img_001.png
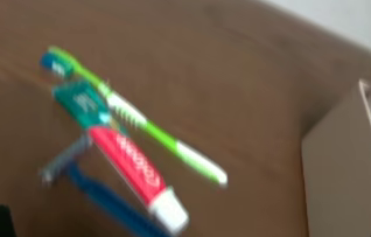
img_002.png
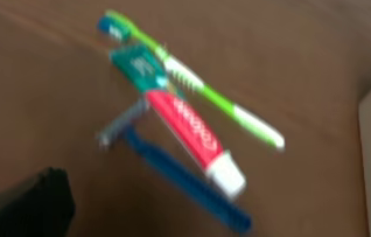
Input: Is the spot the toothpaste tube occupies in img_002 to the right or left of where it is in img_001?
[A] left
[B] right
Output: B
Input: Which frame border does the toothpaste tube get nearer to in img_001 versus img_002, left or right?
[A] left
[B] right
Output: A
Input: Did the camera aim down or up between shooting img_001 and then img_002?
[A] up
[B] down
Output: B
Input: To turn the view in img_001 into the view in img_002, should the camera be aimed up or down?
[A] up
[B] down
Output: B
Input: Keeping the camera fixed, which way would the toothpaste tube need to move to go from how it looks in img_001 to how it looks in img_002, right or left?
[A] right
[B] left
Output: A
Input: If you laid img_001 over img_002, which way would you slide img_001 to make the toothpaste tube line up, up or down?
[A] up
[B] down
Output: A
